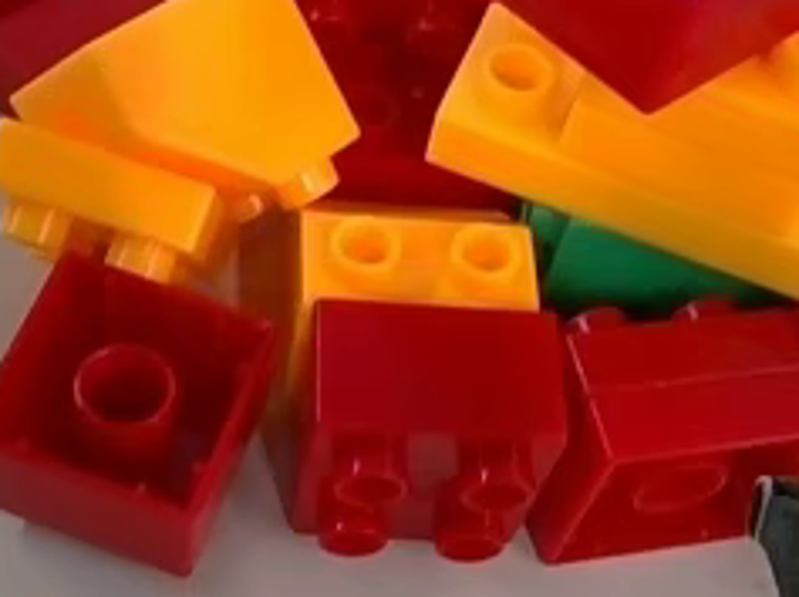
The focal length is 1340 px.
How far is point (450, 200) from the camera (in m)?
0.18
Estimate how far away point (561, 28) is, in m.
0.14
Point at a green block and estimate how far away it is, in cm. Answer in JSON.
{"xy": [591, 268], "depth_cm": 17.0}
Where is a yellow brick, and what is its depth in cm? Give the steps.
Pixel: (210, 86)
Edges: (136, 18), (236, 217)
Size in pixels = √((236 − 136)² + (217 − 18)²) = 223 px
Physical size ≈ 3.0 cm
Distance = focal length × physical size ÷ size in pixels = 1340 × 3.0 ÷ 223 = 18.0 cm
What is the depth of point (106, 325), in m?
0.17
